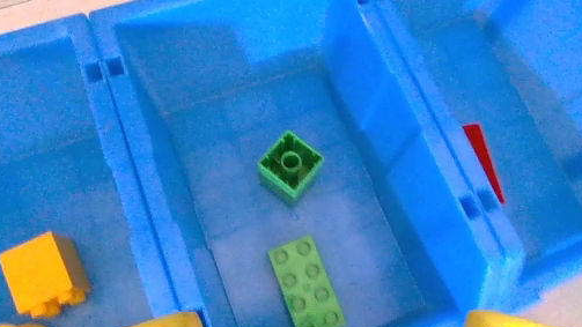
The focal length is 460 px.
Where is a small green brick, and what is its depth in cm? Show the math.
Pixel: (310, 299)
Opposite edges: (283, 298), (328, 280)
Apparent span = √((328 − 283)² + (298 − 280)²) = 48 px
Actual span ≈ 3.1 cm
Depth = focal length × actual span ÷ apparent span = 460 × 3.1 ÷ 48 = 29.7 cm
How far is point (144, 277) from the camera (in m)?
0.202
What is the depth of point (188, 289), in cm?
20.3
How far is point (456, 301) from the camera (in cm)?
26.9
